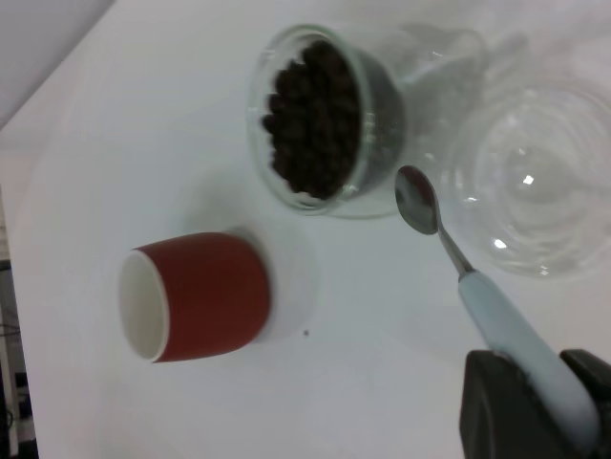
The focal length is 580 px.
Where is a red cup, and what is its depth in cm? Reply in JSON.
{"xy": [194, 292], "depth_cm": 39.0}
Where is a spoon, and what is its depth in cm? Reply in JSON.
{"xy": [578, 410], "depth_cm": 11.4}
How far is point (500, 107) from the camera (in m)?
0.291
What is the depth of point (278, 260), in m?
0.433
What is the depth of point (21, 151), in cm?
83.0
